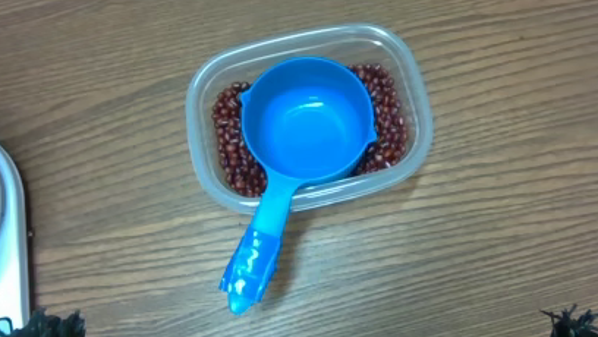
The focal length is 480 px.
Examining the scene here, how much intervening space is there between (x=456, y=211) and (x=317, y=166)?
11.6cm

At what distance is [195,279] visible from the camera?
36.6cm

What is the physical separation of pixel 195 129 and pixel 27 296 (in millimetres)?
185

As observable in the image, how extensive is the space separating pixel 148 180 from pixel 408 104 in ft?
0.696

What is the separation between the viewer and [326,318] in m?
0.353

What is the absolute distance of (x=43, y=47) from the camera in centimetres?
42.0

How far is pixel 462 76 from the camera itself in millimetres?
392

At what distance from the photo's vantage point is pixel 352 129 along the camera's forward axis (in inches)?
13.65

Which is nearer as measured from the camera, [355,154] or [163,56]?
[355,154]

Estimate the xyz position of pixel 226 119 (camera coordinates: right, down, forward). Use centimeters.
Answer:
(-5.2, -3.5, 34.6)

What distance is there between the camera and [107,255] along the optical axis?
0.374 meters

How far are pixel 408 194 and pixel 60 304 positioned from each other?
11.03 inches

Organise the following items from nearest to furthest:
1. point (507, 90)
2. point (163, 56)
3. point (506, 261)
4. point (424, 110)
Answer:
point (424, 110) → point (506, 261) → point (507, 90) → point (163, 56)

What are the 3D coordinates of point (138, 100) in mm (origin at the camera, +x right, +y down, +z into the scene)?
(-134, -57, 403)

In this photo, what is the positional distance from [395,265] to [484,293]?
69mm

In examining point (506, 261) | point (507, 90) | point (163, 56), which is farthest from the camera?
point (163, 56)

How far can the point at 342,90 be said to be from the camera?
0.342m

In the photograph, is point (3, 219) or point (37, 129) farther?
point (37, 129)

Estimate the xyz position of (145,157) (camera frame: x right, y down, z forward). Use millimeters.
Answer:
(-124, -9, 391)

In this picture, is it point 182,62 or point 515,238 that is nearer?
point 515,238

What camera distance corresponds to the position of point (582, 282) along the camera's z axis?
348 mm

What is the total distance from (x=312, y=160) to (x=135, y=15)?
213 millimetres

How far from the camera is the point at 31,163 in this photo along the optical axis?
15.59 inches
